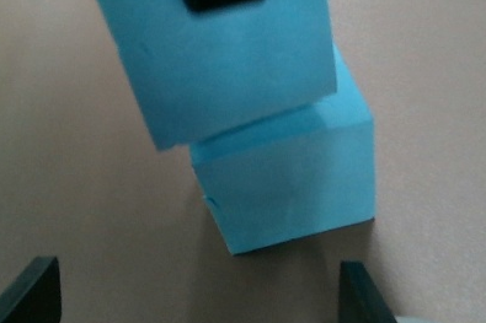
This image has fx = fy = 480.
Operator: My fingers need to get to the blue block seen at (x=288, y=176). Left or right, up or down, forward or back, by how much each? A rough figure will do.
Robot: Right by 30 mm, up by 31 mm and forward by 10 mm.
